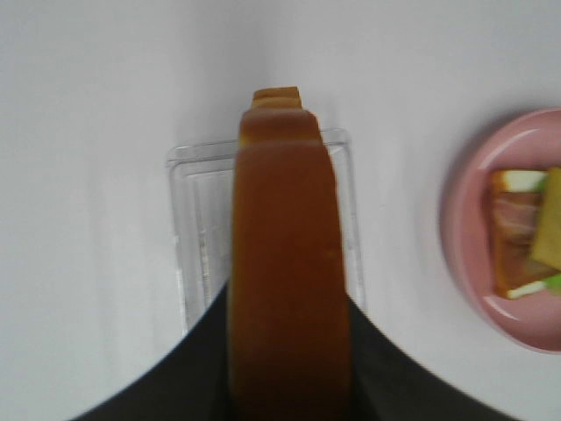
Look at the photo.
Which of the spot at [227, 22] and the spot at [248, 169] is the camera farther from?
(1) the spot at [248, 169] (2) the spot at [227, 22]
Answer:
(2) the spot at [227, 22]
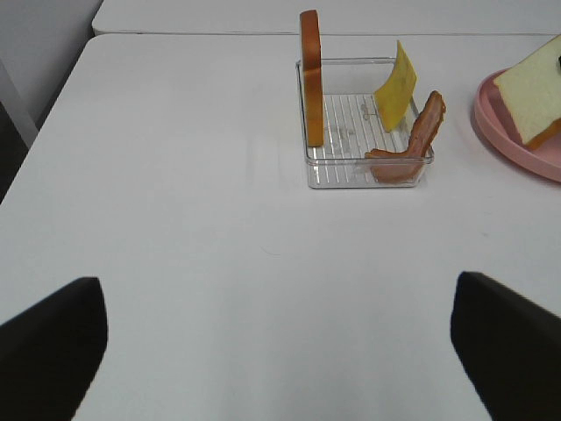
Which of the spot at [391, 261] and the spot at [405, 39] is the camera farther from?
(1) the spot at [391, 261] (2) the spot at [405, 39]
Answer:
(2) the spot at [405, 39]
